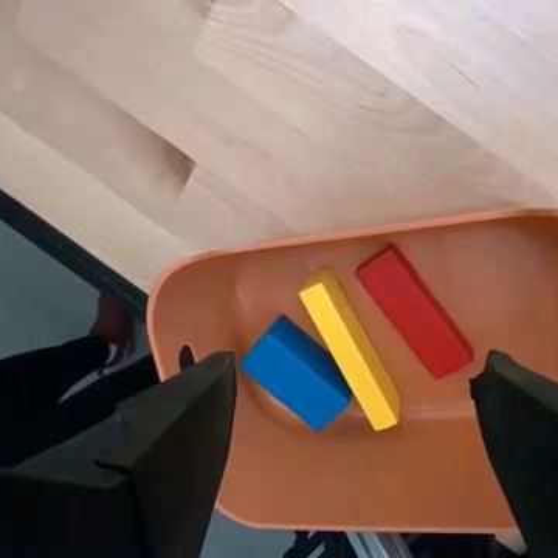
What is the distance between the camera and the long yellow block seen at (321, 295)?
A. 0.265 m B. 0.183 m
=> A. 0.265 m
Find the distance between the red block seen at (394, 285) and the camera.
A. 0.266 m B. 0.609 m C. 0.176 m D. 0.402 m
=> A. 0.266 m
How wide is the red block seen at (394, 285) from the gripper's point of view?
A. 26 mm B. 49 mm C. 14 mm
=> A. 26 mm
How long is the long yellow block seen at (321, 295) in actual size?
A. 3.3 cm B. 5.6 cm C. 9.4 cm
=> C. 9.4 cm
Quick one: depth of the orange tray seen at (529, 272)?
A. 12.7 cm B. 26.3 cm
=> B. 26.3 cm
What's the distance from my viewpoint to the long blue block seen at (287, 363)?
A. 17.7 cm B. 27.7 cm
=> B. 27.7 cm
